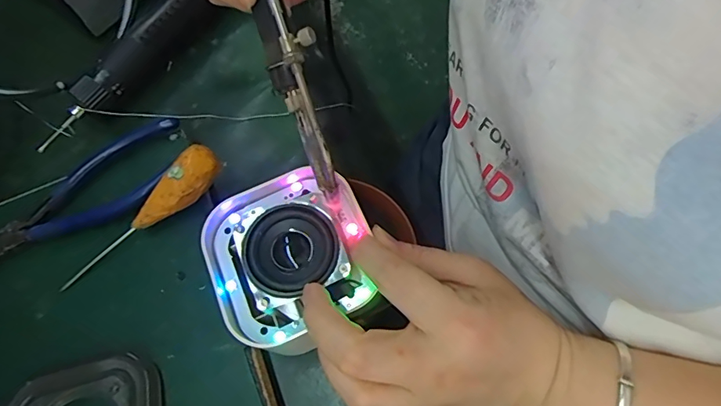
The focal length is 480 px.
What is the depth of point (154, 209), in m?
0.299
